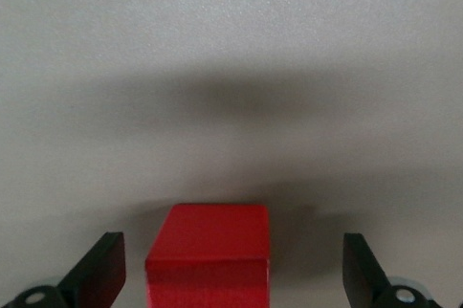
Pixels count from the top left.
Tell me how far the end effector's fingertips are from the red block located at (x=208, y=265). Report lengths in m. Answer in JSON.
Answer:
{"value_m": 0.023}
